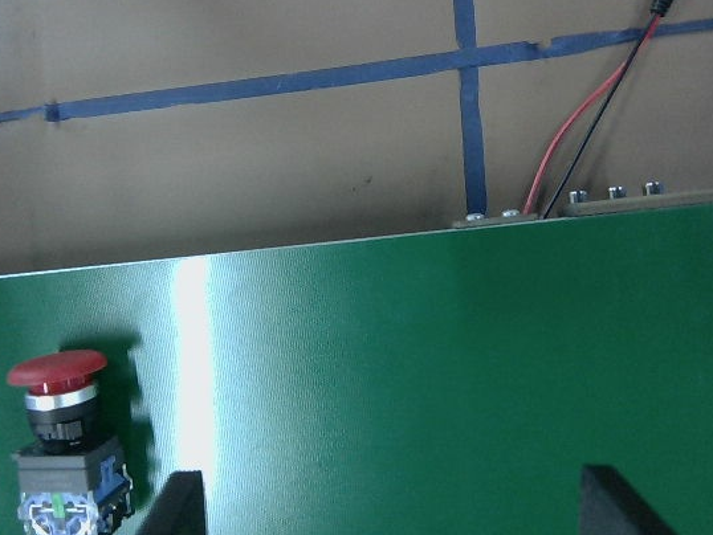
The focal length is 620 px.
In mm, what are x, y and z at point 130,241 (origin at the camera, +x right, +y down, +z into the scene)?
(-129, -15, 349)

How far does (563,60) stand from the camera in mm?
308

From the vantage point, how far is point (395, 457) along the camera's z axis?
26.1 centimetres

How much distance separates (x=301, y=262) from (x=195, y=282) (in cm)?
4.9

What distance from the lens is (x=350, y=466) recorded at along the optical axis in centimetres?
26.4

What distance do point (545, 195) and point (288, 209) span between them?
134 millimetres

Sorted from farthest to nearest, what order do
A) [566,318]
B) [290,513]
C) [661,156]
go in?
[661,156], [290,513], [566,318]

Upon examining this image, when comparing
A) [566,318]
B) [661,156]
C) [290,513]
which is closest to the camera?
[566,318]

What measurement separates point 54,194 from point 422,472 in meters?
0.26

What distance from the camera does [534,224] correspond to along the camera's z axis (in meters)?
0.25

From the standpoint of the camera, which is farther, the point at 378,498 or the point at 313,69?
the point at 313,69

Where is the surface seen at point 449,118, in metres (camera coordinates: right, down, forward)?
(0.048, -0.077, 0.318)

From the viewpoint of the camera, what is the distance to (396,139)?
0.32m

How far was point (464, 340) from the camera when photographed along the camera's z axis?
25.5 centimetres

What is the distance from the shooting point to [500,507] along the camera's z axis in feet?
0.83

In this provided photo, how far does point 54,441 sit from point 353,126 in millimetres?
207

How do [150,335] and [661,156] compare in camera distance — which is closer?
[150,335]

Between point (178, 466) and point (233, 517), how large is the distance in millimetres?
33

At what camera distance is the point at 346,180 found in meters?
0.33

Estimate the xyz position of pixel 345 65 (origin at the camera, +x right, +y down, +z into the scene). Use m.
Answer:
(-0.006, -0.107, 0.325)

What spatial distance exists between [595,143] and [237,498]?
0.24 meters

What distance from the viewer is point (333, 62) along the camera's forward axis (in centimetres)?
32.6
